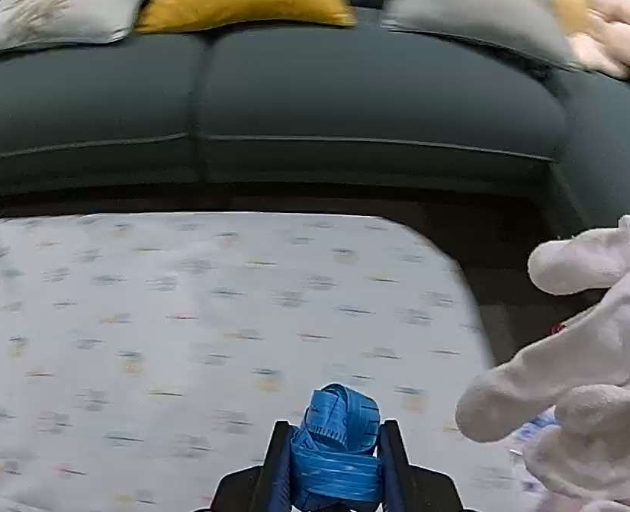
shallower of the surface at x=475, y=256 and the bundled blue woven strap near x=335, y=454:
The bundled blue woven strap near x=335, y=454
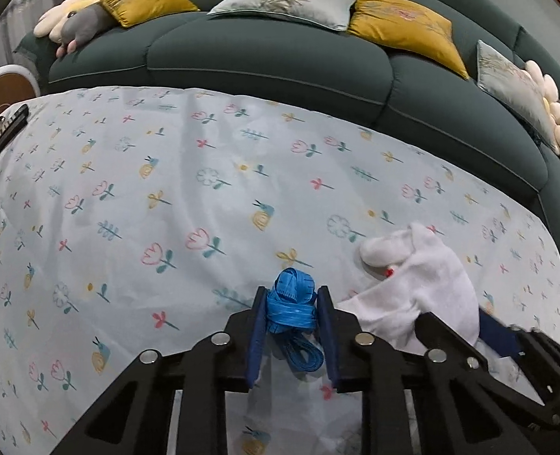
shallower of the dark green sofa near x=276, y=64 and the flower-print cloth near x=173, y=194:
The flower-print cloth
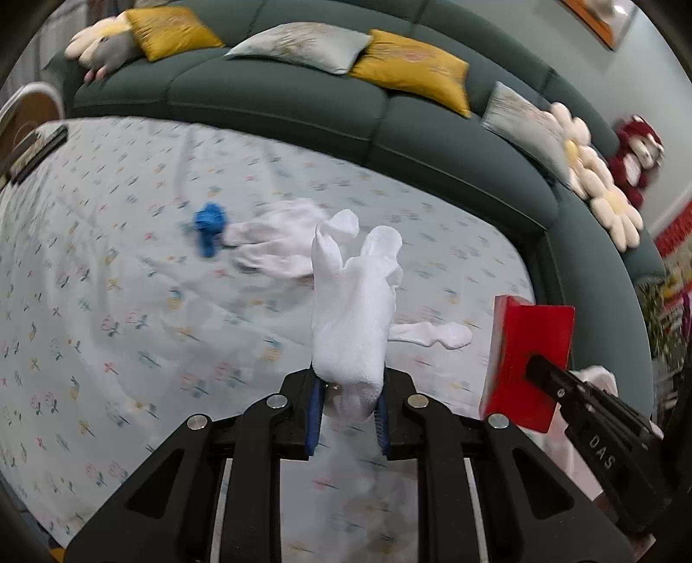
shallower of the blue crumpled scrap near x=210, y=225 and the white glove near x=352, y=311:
The white glove
